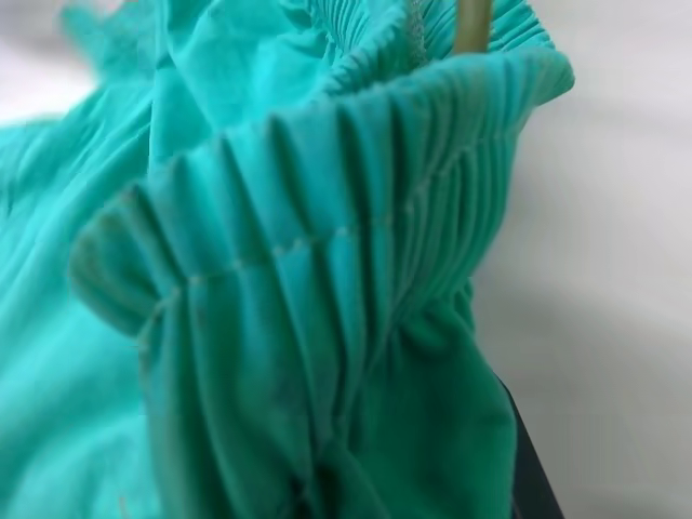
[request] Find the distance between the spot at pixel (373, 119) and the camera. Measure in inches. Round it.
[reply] Around 3 in.
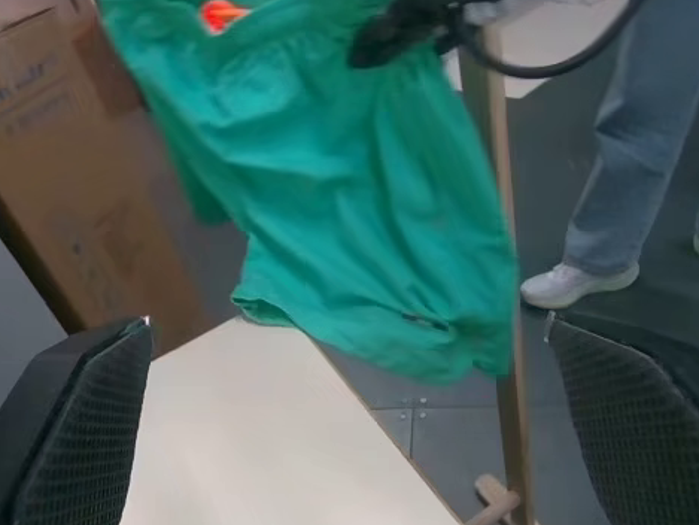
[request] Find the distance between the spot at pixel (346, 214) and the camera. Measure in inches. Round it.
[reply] Around 17 in.
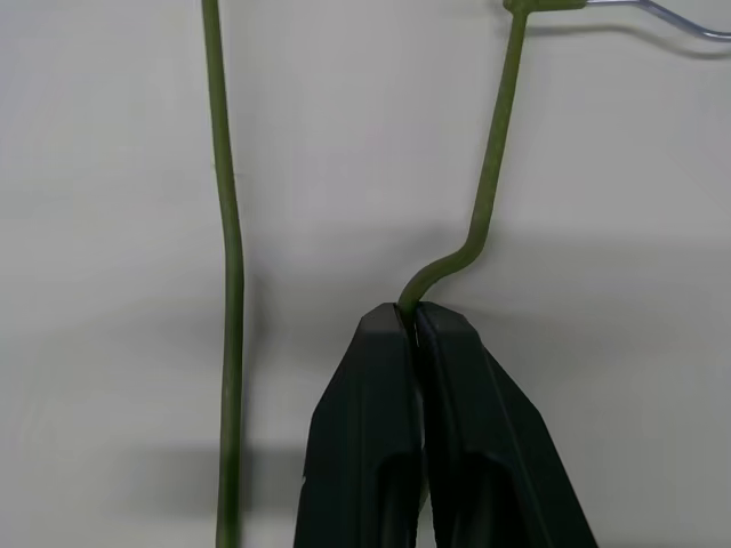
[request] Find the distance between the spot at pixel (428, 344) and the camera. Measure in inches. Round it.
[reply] Around 3 in.
